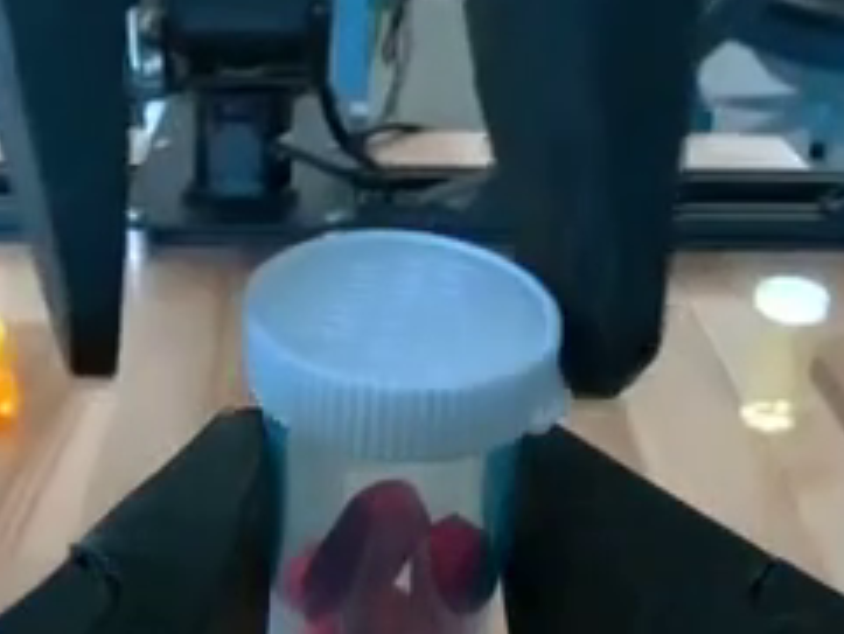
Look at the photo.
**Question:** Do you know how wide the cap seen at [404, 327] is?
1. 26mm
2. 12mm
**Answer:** 1

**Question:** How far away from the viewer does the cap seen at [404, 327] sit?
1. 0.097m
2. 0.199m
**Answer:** 1

